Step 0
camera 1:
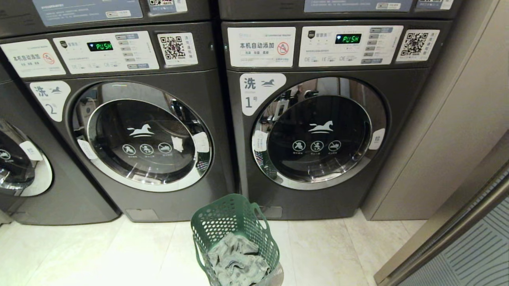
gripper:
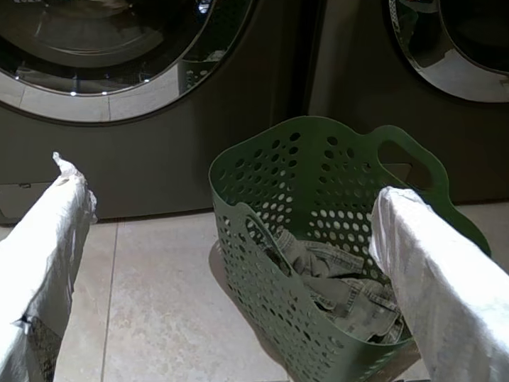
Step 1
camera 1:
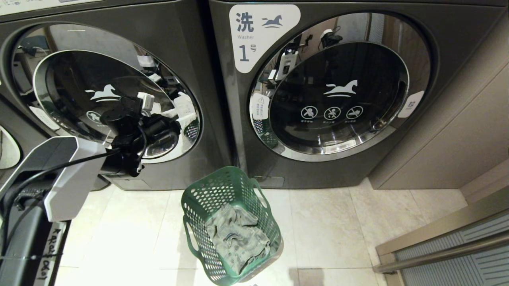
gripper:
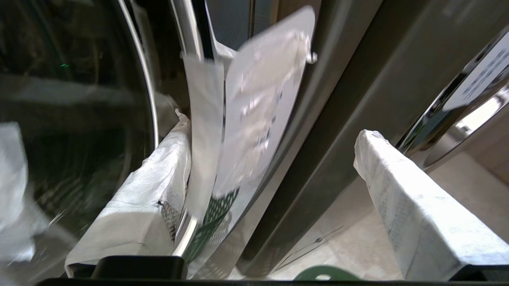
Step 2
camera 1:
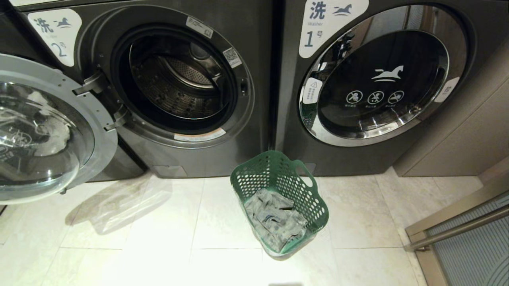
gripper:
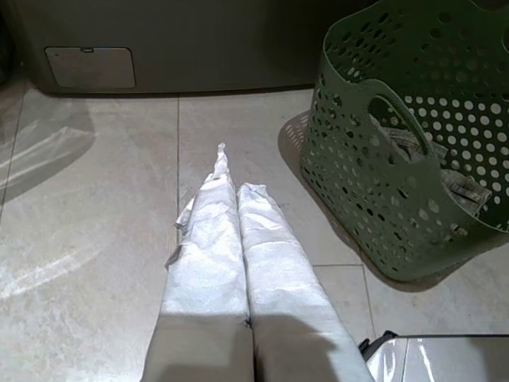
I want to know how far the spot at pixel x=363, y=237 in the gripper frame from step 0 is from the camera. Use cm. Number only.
86.4
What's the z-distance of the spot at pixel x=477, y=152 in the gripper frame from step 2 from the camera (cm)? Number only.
84.0
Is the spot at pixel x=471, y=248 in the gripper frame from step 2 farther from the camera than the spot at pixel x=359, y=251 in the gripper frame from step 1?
Nope
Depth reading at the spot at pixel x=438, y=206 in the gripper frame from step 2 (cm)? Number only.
59.7
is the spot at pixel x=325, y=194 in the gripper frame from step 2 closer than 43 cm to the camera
Nope
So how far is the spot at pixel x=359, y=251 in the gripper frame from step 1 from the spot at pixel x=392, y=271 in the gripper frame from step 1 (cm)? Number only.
10.4
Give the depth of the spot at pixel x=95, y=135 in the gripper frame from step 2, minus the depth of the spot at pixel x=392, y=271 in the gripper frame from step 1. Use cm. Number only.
17.4
